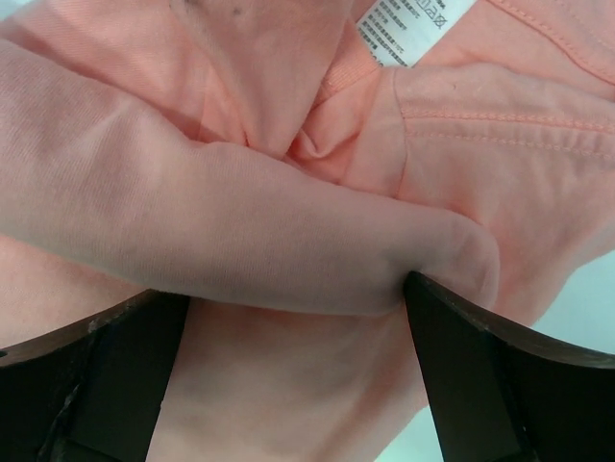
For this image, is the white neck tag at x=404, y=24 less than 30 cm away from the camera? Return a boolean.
true
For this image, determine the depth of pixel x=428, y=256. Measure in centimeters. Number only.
13.0
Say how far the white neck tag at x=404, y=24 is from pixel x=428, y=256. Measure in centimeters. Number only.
7.9
